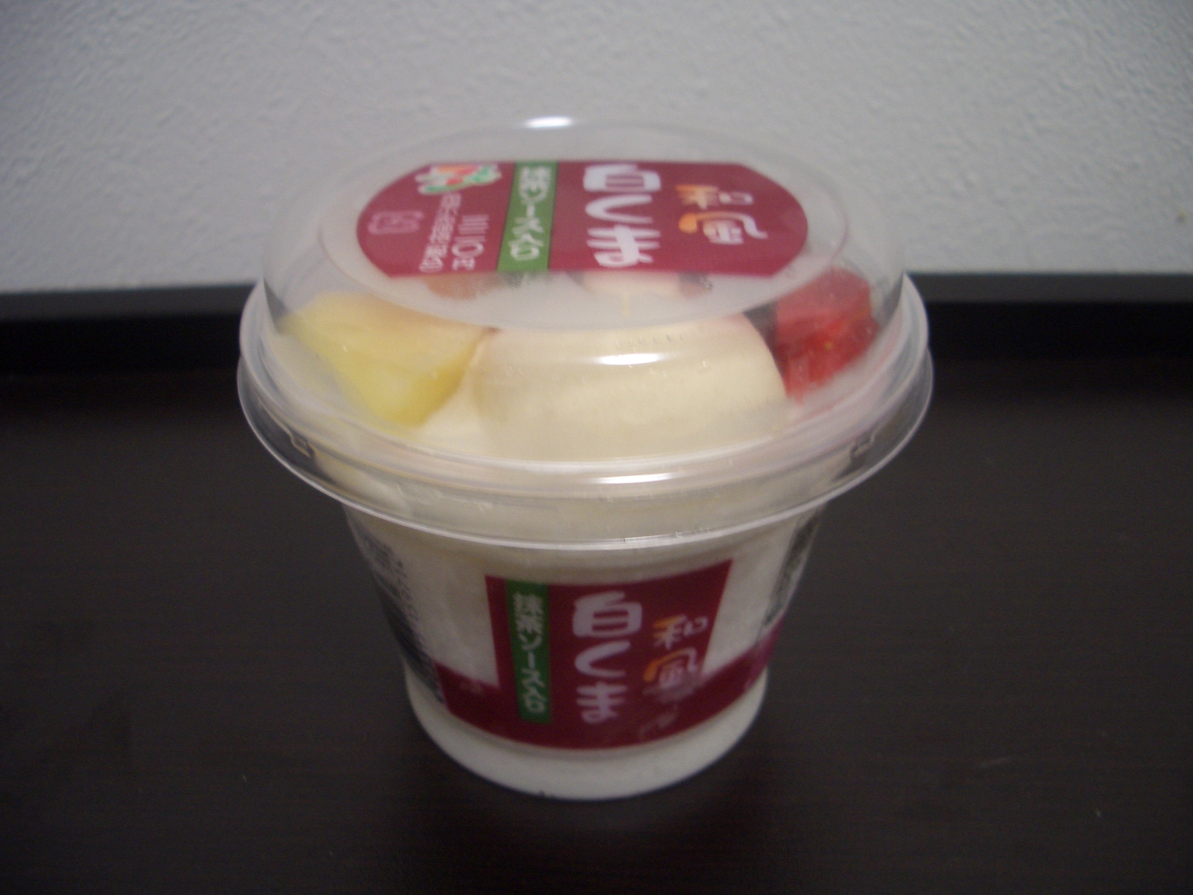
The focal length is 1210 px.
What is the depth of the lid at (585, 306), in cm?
18.5
